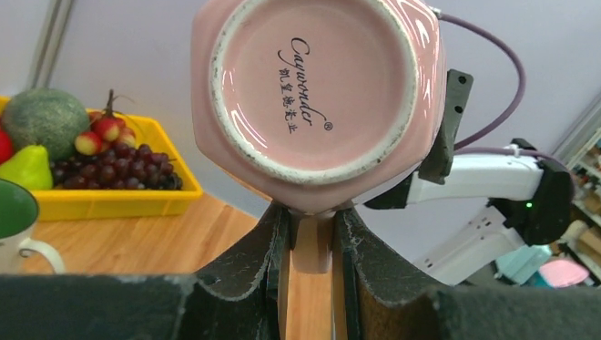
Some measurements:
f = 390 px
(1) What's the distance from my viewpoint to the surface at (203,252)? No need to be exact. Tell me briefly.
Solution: Depth: 0.69 m.
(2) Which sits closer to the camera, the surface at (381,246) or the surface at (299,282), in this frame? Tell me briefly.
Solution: The nearer one is the surface at (381,246).
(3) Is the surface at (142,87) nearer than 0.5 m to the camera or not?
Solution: No.
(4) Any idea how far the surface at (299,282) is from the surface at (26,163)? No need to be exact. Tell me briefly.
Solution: Close to 0.48 m.
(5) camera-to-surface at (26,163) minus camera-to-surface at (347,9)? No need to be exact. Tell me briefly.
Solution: About 0.46 m further away.
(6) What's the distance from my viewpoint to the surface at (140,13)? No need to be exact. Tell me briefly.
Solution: It's roughly 0.77 m from the lens.
